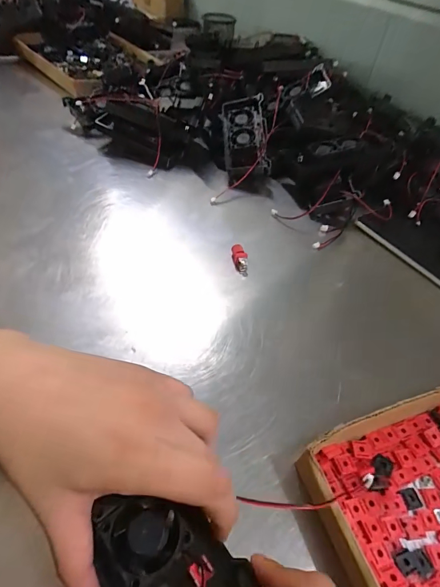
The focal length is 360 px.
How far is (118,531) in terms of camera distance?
20.1cm

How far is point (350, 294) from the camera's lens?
2.046 feet

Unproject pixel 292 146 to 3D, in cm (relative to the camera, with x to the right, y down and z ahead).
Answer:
(10.9, -21.8, 53.1)

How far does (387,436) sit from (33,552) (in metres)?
0.265

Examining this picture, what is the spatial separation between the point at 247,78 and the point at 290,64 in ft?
0.330

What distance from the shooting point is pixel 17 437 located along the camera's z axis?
184 mm

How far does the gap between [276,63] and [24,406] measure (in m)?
0.679

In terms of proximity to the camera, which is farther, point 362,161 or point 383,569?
point 362,161

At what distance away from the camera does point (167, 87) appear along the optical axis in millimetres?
637

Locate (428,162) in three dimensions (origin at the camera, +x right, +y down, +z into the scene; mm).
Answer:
(312, -196, 534)

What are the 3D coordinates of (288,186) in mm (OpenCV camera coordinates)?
(109, -171, 569)

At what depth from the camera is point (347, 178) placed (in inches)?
19.93

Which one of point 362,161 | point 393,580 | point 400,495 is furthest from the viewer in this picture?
point 362,161

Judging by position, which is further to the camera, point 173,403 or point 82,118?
point 82,118

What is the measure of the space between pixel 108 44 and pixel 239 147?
0.578 m

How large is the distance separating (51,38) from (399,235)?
923 millimetres

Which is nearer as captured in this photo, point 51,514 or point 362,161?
point 51,514

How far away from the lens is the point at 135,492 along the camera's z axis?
0.598 ft

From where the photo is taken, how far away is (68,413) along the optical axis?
0.187m

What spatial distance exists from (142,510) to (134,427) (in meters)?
0.059

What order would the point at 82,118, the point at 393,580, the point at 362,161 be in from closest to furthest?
the point at 393,580
the point at 362,161
the point at 82,118

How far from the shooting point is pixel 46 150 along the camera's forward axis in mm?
576

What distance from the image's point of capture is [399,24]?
0.646 meters
